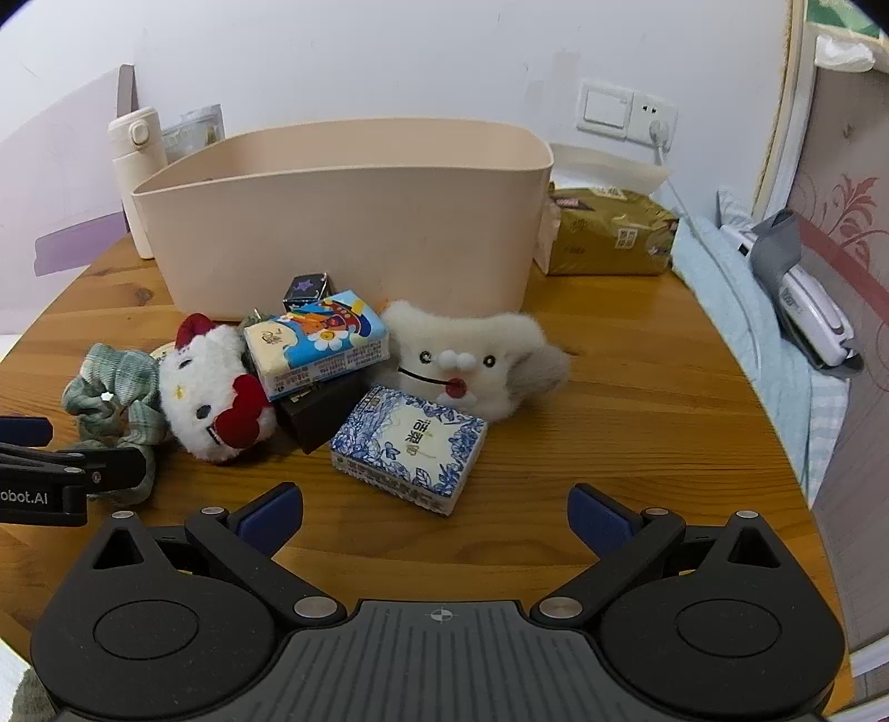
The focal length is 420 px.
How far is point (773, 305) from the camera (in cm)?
37.1
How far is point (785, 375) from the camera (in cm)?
36.1
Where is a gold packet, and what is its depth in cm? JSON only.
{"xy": [612, 231], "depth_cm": 31.2}
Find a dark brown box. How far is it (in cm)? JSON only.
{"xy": [320, 409], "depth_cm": 19.8}
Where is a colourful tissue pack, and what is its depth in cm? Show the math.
Location: (317, 342)
Edges: (254, 365), (380, 319)
Size in pixels = sqrt((380 - 254)^2 + (365 - 319)^2) = 134 px
Physical size: about 6.5 cm
Distance = focal length * physical size / size in pixels = 420 * 6.5 / 134 = 20.4 cm
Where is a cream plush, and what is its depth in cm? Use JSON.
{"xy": [473, 361], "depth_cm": 20.0}
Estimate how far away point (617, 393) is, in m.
0.246
